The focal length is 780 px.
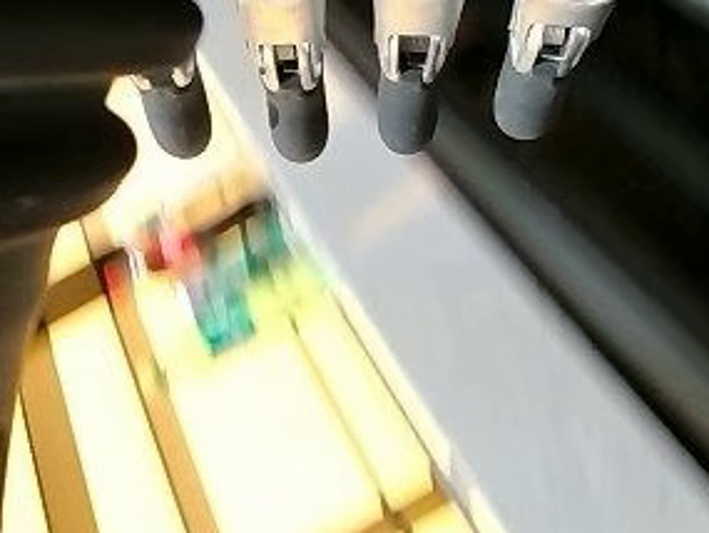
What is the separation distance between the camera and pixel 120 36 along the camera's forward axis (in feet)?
0.21

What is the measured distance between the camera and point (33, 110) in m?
0.06

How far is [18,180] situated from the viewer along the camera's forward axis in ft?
0.20

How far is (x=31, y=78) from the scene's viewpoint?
0.06 metres

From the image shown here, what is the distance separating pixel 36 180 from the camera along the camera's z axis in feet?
0.20

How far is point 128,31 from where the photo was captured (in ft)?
0.21

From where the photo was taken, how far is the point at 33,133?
0.201ft

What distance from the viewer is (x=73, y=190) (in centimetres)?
6.6
